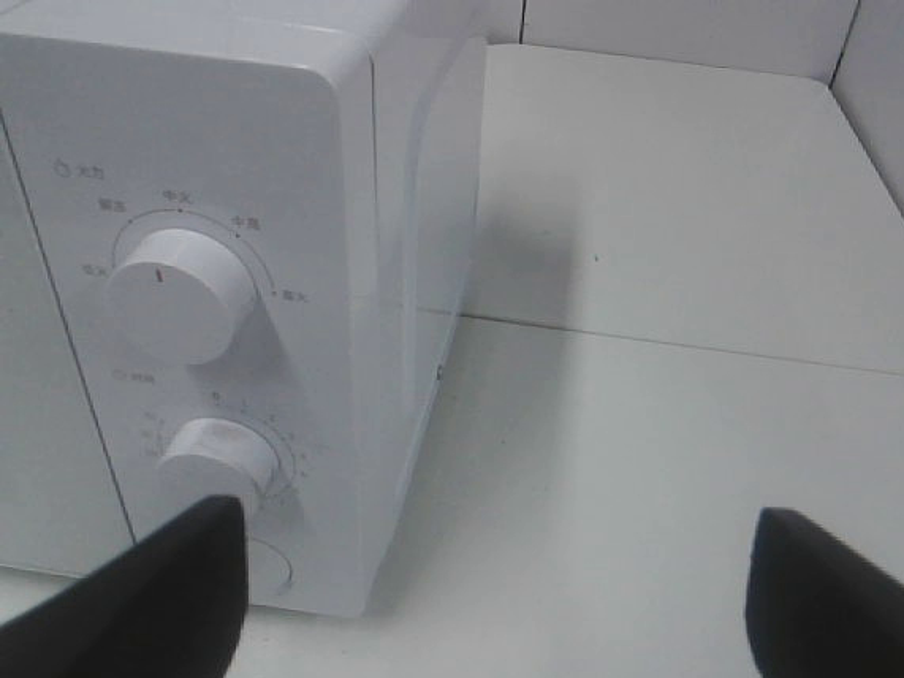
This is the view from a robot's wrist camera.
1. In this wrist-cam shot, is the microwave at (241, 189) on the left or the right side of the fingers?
Left
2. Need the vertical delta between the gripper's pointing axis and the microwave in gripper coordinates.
Up 3.6 cm
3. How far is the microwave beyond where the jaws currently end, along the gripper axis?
About 11.8 cm
